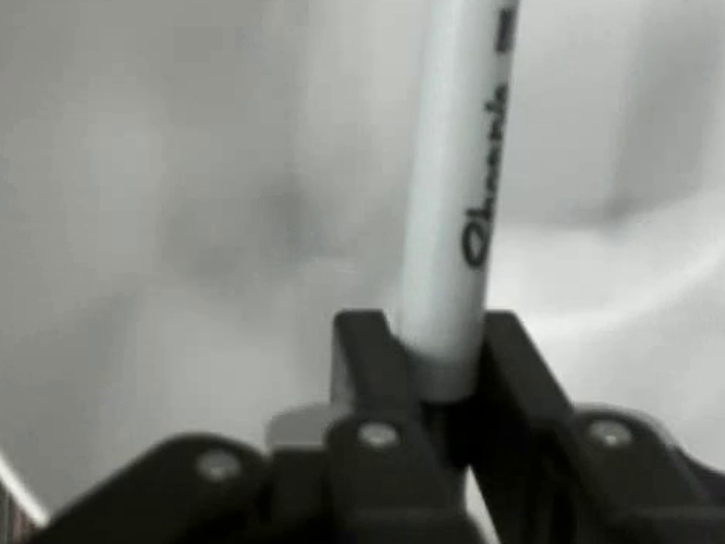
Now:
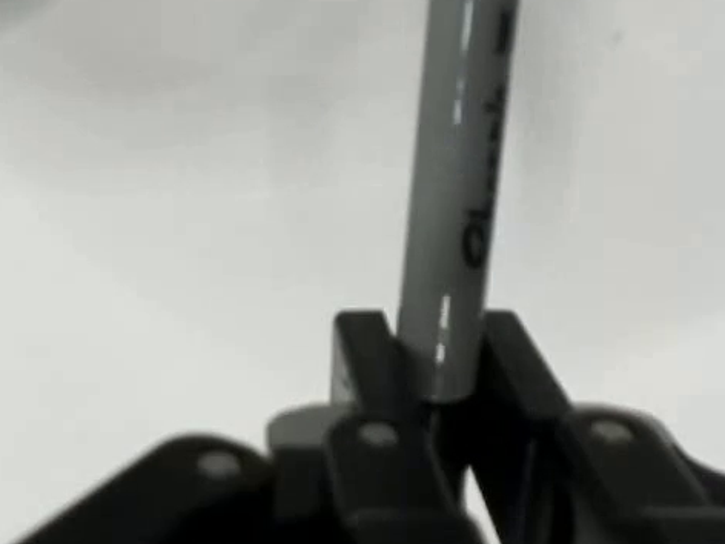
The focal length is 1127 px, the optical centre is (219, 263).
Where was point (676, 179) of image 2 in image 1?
out of view
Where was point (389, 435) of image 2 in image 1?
on the gripper
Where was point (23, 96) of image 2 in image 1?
out of view
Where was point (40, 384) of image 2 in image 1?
out of view
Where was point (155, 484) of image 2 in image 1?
on the gripper
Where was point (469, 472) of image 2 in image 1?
on the gripper
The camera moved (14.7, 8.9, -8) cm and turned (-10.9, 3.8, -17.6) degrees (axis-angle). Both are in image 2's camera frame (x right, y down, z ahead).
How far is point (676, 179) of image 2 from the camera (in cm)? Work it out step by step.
In image 1: out of view, so can't triangulate
Depth by eye: about 27.5 cm
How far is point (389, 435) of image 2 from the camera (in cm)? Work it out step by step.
In image 1: it moves with the camera, so can't triangulate
Depth by eye: about 12.7 cm
